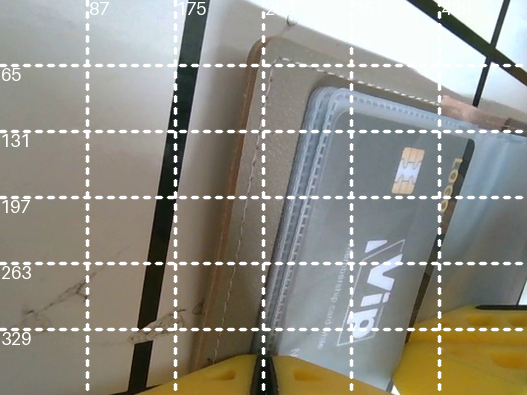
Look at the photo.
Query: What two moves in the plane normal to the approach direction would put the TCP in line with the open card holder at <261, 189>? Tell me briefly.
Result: Shift 1 millimeter to the left and 46 millimeters up.
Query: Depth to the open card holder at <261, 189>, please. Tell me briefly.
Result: Close to 75 millimeters.
